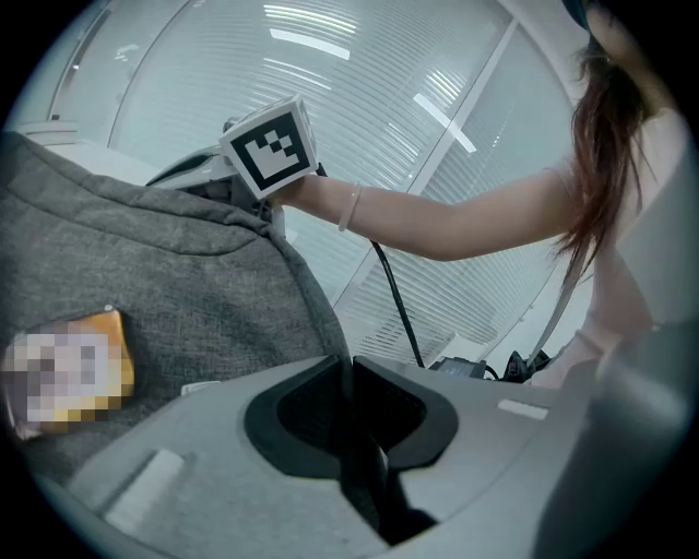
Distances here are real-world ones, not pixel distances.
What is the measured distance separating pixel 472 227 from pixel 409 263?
13.13 inches

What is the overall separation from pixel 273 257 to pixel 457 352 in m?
0.78

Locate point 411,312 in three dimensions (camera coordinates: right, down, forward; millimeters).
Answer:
(237, 138, 599)

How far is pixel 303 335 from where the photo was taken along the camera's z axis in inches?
4.68

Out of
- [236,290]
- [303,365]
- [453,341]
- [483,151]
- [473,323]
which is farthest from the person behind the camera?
[473,323]

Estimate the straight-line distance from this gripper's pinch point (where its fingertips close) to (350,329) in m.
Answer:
0.50

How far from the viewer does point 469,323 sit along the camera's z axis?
699mm

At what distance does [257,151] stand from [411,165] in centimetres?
41.9

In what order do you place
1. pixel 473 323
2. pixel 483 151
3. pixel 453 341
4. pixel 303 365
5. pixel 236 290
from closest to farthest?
1. pixel 303 365
2. pixel 236 290
3. pixel 483 151
4. pixel 453 341
5. pixel 473 323

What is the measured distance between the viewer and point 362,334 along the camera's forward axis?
61.1 cm

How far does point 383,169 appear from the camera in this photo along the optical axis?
380mm

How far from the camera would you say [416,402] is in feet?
0.19

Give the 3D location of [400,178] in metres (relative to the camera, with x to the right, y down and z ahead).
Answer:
(0.137, -0.264, 0.392)

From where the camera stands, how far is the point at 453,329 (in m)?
0.69

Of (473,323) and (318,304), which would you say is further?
(473,323)

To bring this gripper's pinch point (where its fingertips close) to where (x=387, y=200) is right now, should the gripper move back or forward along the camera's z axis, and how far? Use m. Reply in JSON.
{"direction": "forward", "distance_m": 0.075}

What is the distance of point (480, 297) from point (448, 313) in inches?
7.08

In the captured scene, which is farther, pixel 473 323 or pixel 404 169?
pixel 473 323

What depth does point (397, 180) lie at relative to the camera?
39.5cm

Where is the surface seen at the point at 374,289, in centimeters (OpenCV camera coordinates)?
(8.1, 4.2, 52.8)

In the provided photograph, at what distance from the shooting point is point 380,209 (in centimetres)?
18.6

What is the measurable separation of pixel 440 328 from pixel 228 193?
0.82 m

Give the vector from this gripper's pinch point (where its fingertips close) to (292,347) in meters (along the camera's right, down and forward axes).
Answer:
(-0.051, 0.000, 0.004)

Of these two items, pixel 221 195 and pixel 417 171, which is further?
pixel 417 171

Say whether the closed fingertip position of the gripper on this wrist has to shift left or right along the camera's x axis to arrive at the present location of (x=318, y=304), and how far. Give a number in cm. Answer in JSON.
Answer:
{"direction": "left", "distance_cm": 3.1}

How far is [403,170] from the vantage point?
384 mm

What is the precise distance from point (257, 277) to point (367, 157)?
405 mm
